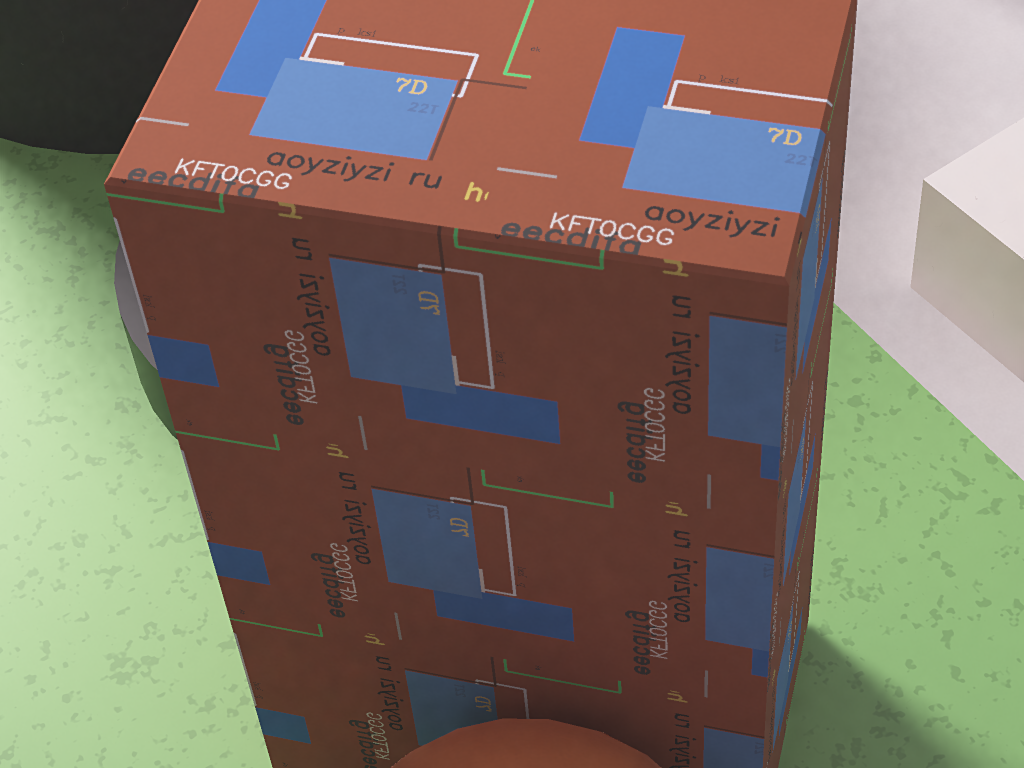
The distance between the camera and the spot at pixel (x=651, y=407) comes out to 30.9 cm.
The distance between the camera and the spot at pixel (x=277, y=684) comes out to 39.9 cm.
The distance between the camera and the spot at pixel (x=313, y=622) comes out to 37.8 cm.
The distance between the camera and the spot at pixel (x=37, y=409) comes out to 48.9 cm.
The distance between the camera and the spot at pixel (x=697, y=725) comes out to 37.2 cm.
The distance between the camera and the spot at pixel (x=759, y=445) comes out to 30.9 cm.
The spot at pixel (x=205, y=16) lies at roughly 32.1 cm from the camera.
